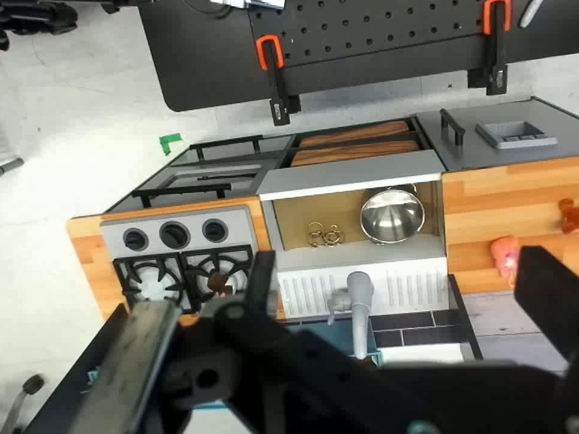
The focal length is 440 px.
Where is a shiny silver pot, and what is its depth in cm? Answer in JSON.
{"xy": [393, 217], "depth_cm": 86.5}
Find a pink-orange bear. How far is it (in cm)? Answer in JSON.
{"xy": [506, 255], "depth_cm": 77.9}
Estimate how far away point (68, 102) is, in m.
1.366
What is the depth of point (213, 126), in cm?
135.0
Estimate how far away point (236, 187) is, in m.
0.935
